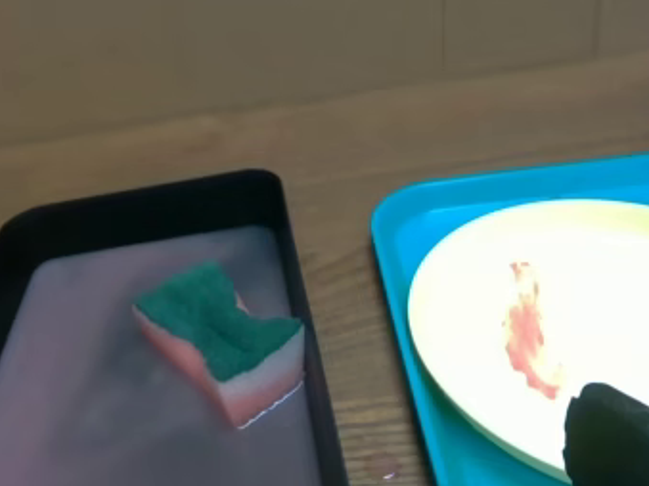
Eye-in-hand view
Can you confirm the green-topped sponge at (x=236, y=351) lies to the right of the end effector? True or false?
False.
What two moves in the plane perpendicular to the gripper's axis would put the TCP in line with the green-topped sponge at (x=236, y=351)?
Left by 1.4cm, down by 12.5cm.
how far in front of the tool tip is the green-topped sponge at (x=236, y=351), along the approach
16.0cm.
